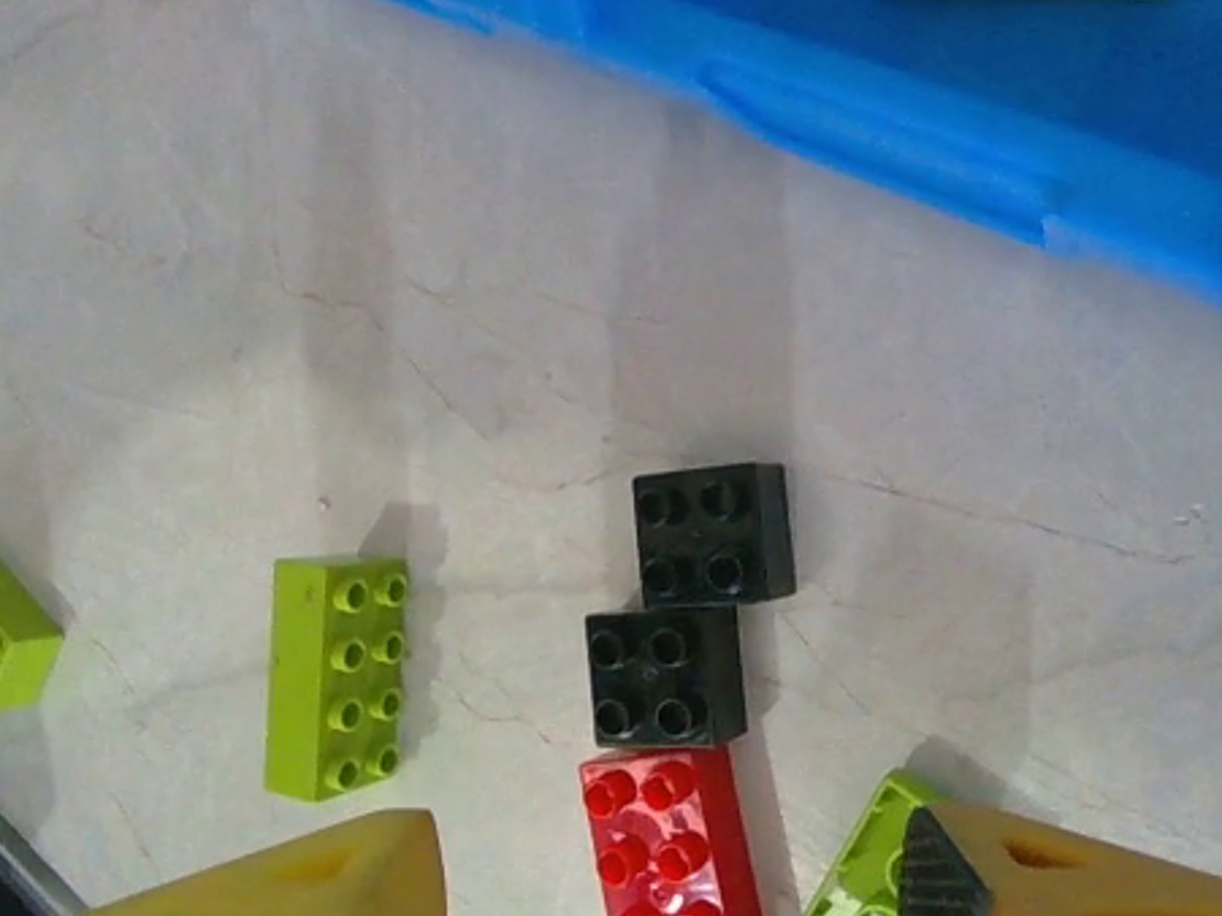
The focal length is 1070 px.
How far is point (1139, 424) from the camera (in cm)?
22.0
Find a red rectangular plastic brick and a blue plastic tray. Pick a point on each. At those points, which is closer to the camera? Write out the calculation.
Red rectangular plastic brick: pixel (684, 914), depth ≈ 24.3 cm
Blue plastic tray: pixel (1201, 136), depth ≈ 21.0 cm
Comparison: 21.0 < 24.3
Closer to the camera: blue plastic tray
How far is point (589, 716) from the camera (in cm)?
27.9
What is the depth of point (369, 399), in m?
0.32
